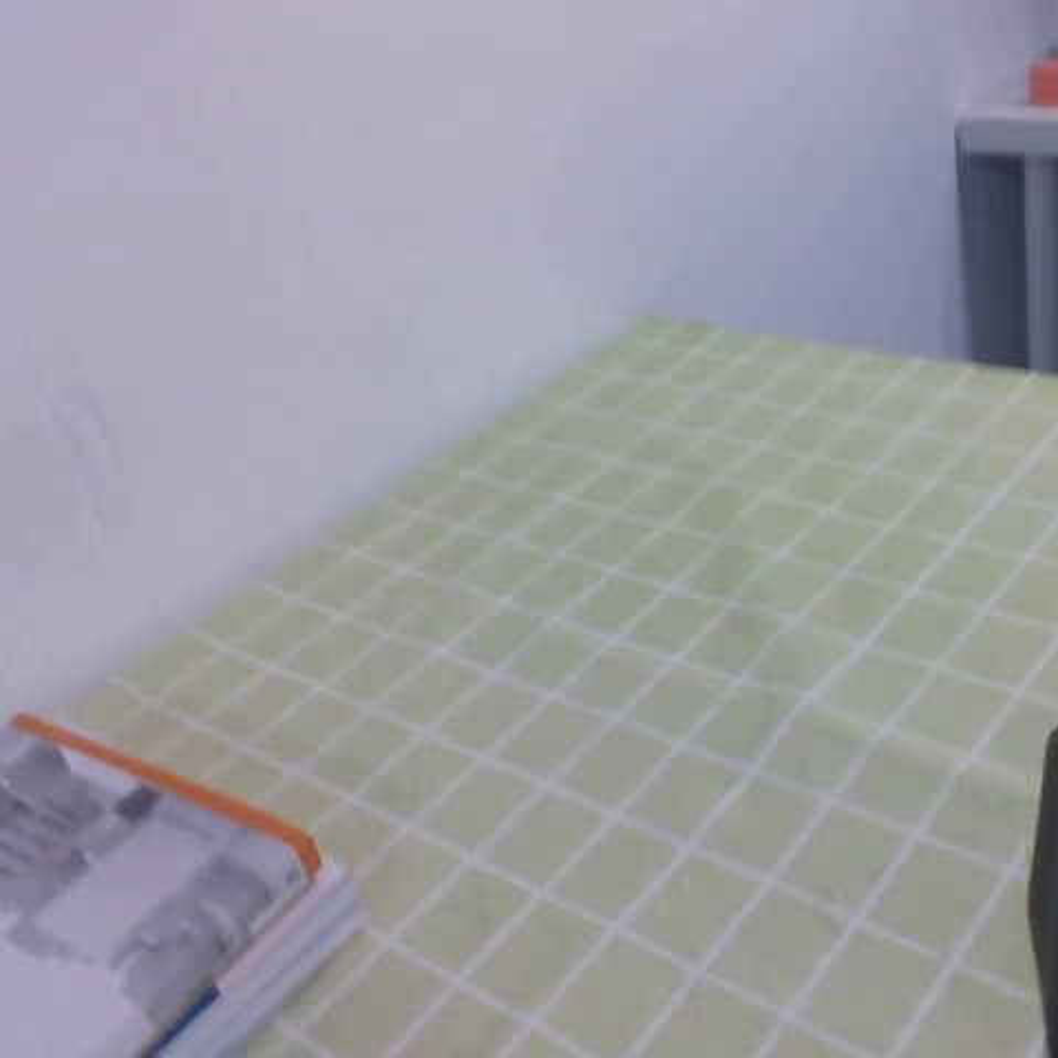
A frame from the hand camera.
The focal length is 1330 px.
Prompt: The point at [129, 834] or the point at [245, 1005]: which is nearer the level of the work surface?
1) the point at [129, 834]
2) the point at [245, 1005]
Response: 2

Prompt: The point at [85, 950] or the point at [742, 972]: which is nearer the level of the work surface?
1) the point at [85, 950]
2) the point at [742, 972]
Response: 2

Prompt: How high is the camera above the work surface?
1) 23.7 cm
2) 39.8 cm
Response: 2

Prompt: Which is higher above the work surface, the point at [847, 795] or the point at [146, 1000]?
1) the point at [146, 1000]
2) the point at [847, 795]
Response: 1

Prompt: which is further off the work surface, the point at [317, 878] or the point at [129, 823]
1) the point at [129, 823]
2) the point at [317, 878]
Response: 1

